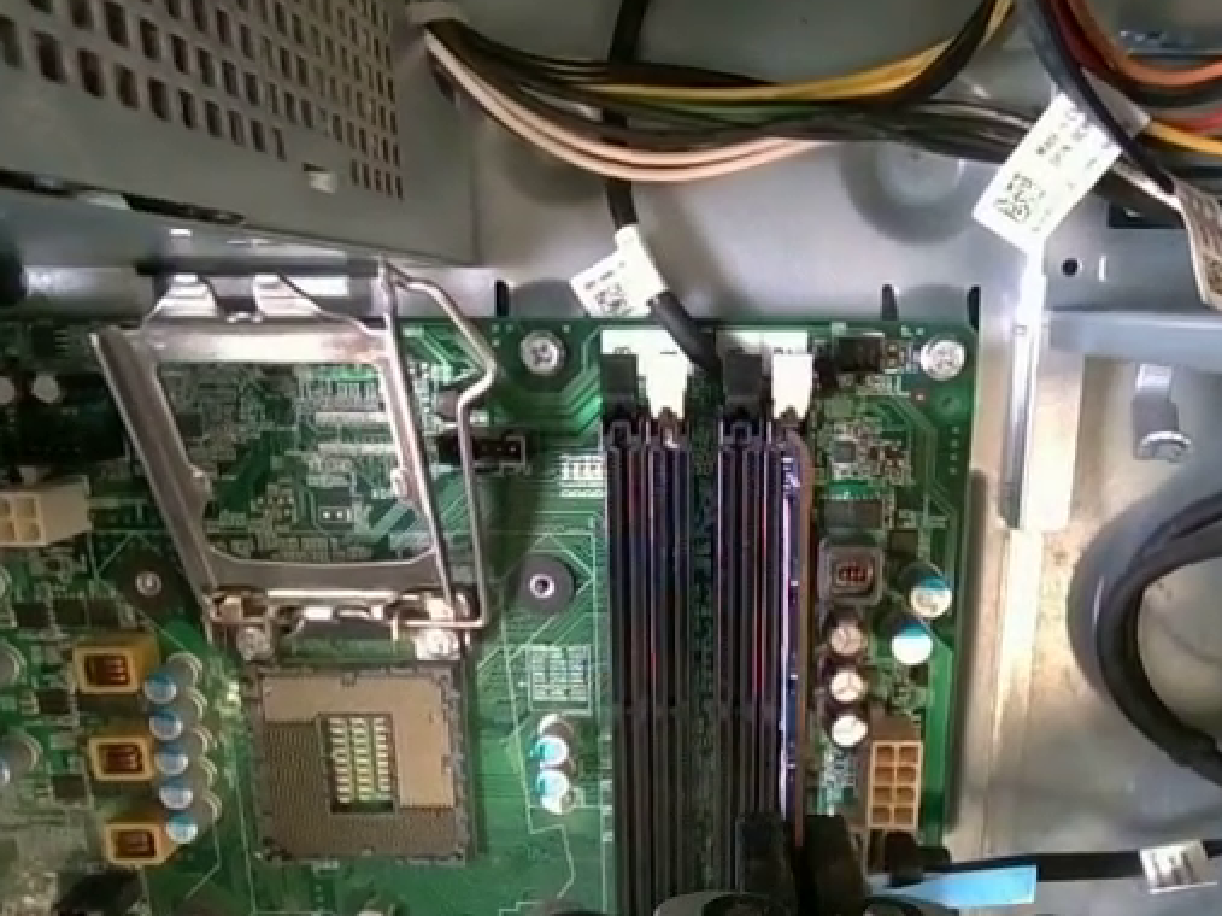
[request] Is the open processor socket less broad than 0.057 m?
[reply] yes
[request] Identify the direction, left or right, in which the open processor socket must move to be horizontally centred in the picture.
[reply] right
